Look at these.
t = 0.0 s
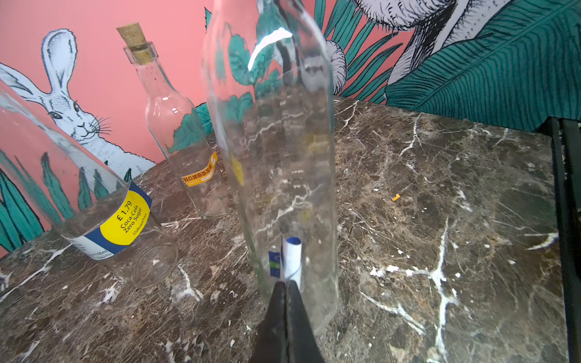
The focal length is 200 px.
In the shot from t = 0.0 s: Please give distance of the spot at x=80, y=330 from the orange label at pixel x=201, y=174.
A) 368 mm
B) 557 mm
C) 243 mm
C)
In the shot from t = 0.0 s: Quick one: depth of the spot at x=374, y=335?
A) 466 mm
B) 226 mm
B)
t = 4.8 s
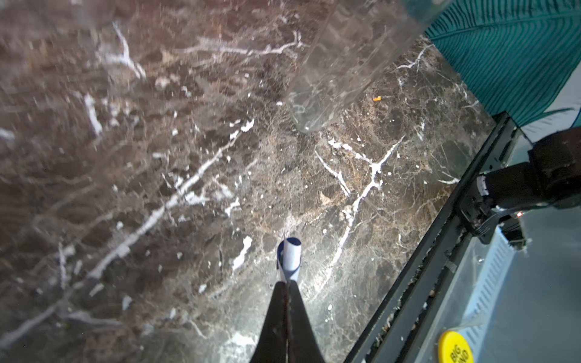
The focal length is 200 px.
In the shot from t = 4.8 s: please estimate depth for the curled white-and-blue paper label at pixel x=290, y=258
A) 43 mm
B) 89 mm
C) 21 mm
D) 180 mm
B)
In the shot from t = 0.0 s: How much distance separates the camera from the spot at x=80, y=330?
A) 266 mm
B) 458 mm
A)
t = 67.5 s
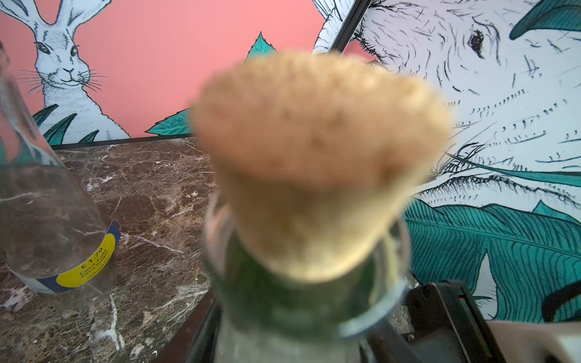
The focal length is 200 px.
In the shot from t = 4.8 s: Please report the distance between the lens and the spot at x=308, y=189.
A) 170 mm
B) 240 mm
B)
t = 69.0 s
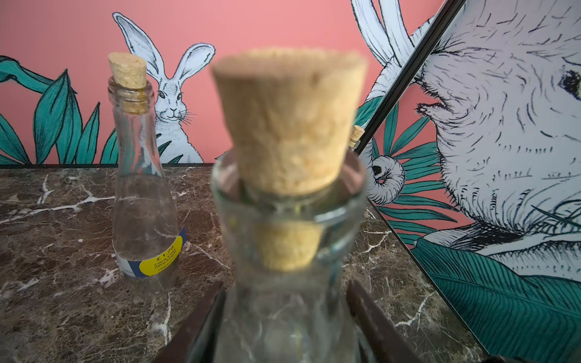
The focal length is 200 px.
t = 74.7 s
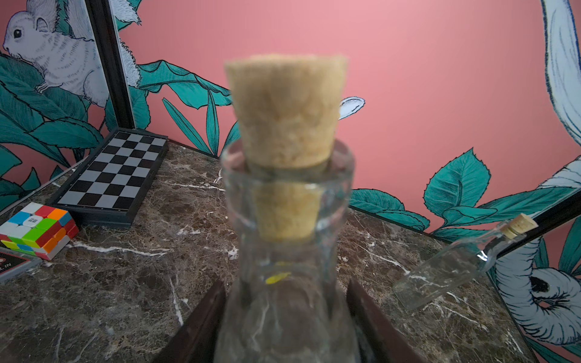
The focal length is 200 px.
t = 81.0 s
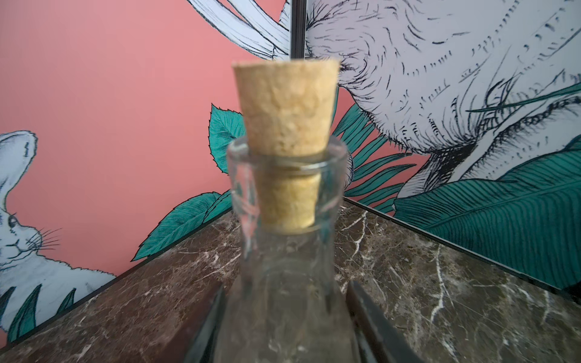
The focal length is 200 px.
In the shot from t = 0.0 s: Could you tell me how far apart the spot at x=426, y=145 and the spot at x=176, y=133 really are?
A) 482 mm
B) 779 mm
A)
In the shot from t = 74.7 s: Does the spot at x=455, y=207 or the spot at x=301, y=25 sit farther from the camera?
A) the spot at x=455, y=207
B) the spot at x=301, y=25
A)
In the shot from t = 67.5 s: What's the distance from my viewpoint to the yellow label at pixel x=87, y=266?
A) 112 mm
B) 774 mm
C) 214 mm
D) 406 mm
C)
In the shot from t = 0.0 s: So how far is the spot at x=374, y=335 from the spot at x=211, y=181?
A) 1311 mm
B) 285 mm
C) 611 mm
B)
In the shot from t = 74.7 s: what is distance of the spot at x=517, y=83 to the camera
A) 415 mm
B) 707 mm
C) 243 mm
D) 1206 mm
A)
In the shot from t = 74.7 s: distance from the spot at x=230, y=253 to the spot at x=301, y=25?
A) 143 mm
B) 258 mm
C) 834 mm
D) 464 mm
D)
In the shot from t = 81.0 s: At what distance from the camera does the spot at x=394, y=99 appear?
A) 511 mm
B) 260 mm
A)
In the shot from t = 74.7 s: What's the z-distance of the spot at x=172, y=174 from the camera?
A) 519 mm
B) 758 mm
A)
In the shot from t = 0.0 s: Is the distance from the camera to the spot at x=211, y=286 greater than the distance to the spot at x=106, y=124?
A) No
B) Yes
A)
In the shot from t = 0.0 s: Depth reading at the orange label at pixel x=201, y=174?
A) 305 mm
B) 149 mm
A)
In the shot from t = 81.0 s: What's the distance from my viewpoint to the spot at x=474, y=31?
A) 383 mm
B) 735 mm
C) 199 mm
A)
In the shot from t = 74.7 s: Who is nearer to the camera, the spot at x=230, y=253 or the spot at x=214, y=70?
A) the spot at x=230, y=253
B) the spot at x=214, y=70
A)
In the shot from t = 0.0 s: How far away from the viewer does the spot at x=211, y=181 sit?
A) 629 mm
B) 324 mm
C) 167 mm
B)
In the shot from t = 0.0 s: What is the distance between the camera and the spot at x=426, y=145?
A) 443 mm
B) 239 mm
A)
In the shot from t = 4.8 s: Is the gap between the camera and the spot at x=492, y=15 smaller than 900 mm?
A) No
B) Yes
B)
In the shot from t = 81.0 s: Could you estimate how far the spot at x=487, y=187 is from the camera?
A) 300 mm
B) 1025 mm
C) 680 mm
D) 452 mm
D)
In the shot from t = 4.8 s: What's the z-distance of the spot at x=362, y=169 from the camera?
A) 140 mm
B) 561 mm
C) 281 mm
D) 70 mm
C)
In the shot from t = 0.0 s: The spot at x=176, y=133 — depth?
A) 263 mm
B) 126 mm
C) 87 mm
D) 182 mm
A)
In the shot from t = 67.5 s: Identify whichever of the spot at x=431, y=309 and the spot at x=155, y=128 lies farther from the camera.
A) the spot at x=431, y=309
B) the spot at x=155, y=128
B)
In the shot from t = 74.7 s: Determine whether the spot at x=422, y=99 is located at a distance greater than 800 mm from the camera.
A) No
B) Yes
A)
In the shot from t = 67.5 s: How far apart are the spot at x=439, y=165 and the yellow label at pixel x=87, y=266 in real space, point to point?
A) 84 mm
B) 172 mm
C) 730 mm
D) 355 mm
C)
